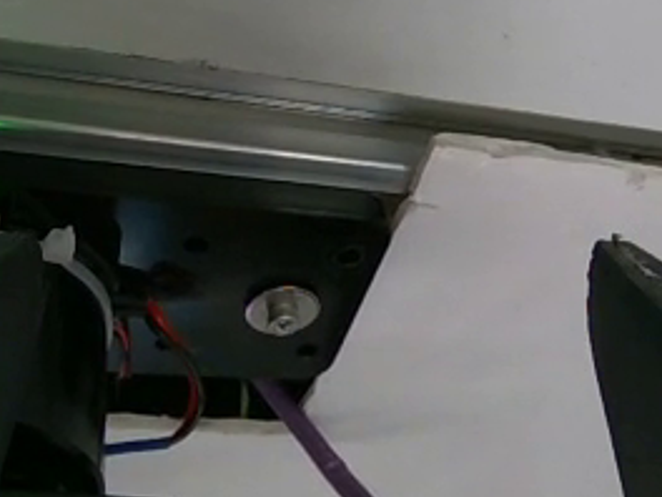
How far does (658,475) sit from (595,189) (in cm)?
15.2

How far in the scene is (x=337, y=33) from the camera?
0.215 meters

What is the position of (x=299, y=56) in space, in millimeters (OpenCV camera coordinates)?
(-7, -43, 218)

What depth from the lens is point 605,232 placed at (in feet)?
0.900

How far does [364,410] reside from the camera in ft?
1.063

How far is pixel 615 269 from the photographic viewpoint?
0.441 ft

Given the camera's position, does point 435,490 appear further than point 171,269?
Yes

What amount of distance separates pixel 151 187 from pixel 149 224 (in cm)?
1.1

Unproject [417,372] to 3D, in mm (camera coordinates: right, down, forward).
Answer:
(27, 38, 312)

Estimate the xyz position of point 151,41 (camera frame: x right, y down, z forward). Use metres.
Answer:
(-0.039, -0.045, 0.210)

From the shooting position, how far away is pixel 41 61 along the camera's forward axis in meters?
0.213

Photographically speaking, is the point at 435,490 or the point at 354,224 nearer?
the point at 354,224

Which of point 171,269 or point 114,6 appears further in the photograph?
point 171,269

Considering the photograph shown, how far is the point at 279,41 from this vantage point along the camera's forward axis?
0.215 m

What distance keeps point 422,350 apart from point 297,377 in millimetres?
39

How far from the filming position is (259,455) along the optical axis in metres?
0.335

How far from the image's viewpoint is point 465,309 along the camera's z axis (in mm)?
291

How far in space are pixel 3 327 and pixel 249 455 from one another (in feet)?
0.674

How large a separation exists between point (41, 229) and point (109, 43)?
0.151 ft

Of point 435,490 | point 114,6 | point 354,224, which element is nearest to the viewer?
point 114,6

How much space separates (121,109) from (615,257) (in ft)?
0.424

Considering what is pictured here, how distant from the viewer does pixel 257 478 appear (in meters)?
0.346

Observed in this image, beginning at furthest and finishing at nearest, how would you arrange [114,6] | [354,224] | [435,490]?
[435,490]
[354,224]
[114,6]
